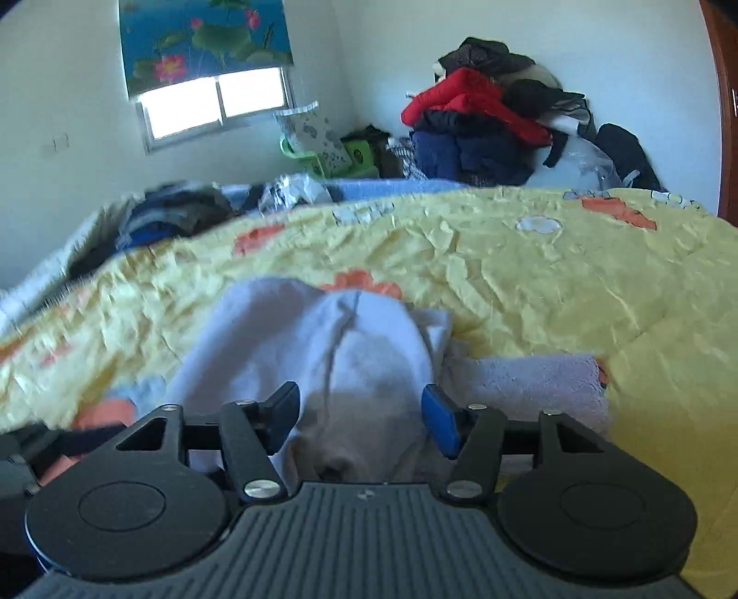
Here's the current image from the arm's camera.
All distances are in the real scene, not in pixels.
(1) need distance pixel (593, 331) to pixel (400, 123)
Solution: ~248.4 cm
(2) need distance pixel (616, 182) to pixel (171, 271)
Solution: ~159.5 cm
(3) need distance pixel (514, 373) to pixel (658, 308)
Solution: ~16.0 cm
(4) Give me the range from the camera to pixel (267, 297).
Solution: ~26.5 cm
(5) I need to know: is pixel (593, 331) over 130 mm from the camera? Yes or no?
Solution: yes
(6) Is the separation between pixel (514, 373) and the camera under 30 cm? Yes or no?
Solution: yes
